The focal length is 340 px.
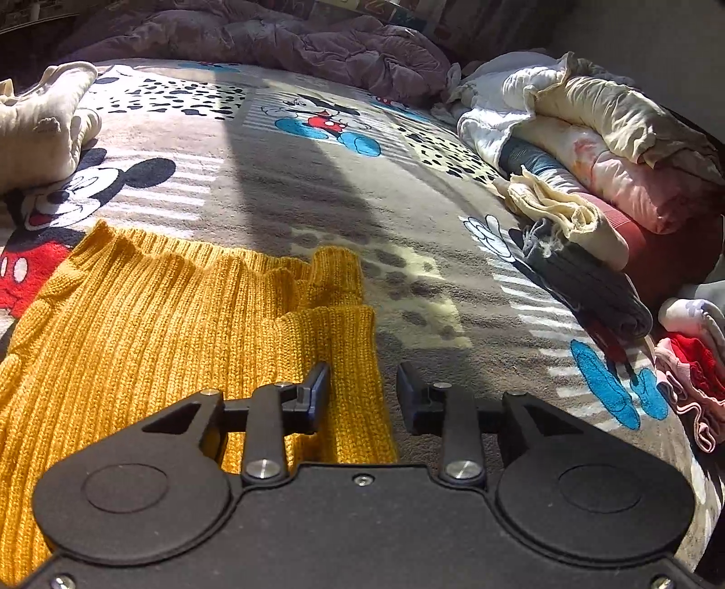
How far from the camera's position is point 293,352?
0.533ft

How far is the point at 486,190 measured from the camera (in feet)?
1.933

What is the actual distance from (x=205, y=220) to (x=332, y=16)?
4.667 feet

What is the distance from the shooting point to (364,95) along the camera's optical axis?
969mm

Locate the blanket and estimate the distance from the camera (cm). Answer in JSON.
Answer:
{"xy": [408, 217], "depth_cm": 38.0}

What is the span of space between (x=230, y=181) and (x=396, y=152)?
35.2 centimetres

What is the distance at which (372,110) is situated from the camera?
0.799 meters

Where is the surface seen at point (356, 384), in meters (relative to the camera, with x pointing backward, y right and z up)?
(-0.156, -0.004, -0.043)

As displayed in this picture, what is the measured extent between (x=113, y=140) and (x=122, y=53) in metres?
0.875

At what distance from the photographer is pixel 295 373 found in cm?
15.4

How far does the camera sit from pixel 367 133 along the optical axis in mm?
597

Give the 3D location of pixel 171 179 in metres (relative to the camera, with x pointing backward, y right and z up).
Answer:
(-0.276, -0.188, 0.109)

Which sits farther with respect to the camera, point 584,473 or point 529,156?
point 529,156

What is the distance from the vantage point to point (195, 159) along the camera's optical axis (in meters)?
0.316

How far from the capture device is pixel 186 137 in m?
0.352

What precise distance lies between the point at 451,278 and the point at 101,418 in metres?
0.300

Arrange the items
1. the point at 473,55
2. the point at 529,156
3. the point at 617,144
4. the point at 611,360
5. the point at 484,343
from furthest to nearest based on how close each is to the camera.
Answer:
the point at 473,55
the point at 529,156
the point at 617,144
the point at 611,360
the point at 484,343

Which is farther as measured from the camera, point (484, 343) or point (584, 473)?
point (484, 343)

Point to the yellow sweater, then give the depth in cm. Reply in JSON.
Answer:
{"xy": [182, 327], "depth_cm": 16.6}
